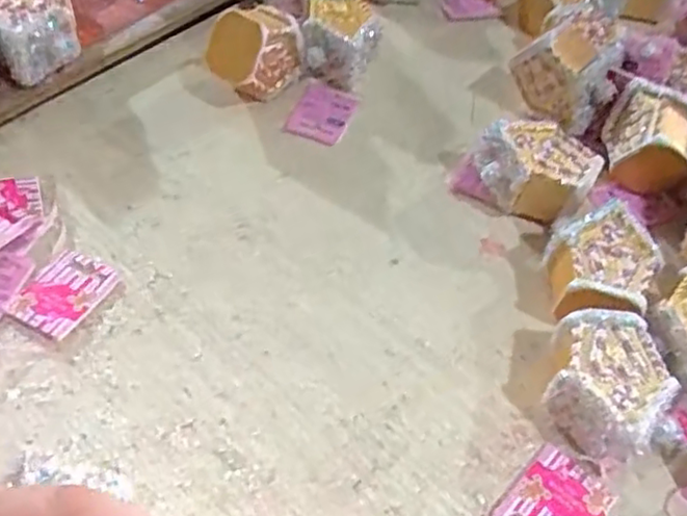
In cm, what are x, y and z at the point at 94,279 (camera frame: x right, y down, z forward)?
(-16.1, 1.4, 45.0)

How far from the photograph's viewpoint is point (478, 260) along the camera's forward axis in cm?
49.1

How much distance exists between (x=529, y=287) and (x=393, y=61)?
10.46 inches

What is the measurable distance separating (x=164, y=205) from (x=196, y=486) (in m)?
0.208

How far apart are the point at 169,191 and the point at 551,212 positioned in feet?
0.899

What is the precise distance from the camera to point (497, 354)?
0.441 m

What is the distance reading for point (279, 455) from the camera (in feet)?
1.278

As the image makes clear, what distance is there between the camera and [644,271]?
17.23 inches

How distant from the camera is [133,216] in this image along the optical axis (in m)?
0.489

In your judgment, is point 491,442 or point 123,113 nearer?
point 491,442

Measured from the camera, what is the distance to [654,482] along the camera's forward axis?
1.295ft

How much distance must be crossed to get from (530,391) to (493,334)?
44 millimetres

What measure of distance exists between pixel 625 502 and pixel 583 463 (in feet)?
0.095

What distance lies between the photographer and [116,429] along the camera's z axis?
0.391m

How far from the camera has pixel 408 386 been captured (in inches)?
16.63

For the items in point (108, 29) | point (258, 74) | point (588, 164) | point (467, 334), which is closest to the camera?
point (467, 334)

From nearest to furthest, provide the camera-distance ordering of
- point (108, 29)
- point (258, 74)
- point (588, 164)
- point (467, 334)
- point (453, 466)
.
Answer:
point (453, 466), point (467, 334), point (588, 164), point (258, 74), point (108, 29)

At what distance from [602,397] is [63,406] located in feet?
0.982

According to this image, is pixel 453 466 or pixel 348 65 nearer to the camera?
pixel 453 466

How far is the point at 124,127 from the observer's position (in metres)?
0.548

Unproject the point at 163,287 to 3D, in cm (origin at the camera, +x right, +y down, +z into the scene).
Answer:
(-11.7, 1.9, 45.4)

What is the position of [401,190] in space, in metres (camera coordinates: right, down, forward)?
(0.044, -0.050, 0.523)

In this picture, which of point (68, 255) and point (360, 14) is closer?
point (68, 255)
